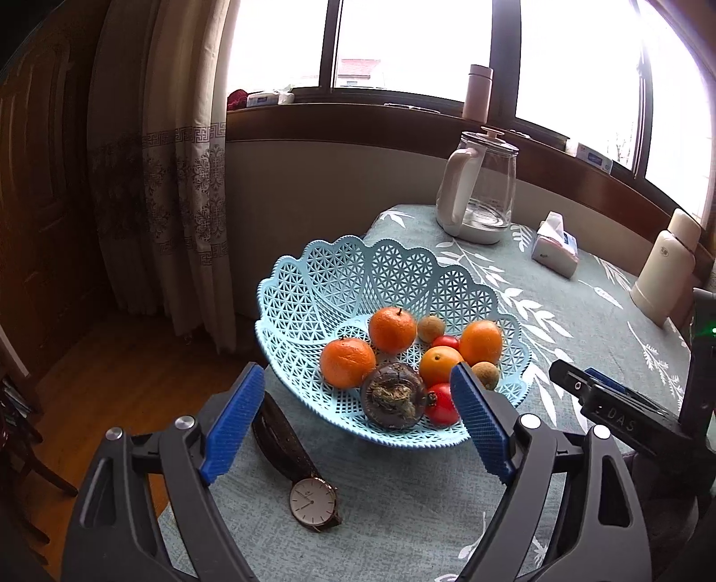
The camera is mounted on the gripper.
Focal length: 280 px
Taking 11 cm as the threshold, is the spot at 534,392 beyond it from the camera?
Answer:
yes
How far from the camera would you say the spot at 269,187 is?
Answer:
That's 80 cm.
Which sits in front relative to the camera, the spot at 457,325 or the spot at 318,365?
Answer:
The spot at 318,365 is closer to the camera.
If you measured straight from the spot at 233,442 to the spot at 318,365 with a ruler, what would you get?
Answer:
It comes to 13 cm.
At what distance from the camera does the spot at 171,333 appear?
Answer:
Estimated at 111 cm.
Hey, which is nearer the camera, the spot at 282,179 or the spot at 233,442?
Answer:
The spot at 233,442, I think.
